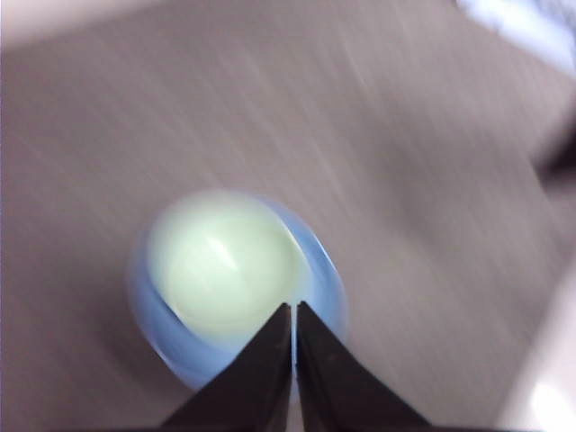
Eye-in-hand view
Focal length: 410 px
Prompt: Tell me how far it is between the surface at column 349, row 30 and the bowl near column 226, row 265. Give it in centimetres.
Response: 55.3

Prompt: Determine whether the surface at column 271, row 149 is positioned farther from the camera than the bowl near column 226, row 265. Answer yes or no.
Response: yes

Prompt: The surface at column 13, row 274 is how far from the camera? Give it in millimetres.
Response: 393

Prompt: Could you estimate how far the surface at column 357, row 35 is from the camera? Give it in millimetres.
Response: 756

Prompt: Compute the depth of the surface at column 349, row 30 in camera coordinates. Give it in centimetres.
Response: 76.1

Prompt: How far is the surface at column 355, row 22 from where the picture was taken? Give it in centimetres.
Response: 77.9

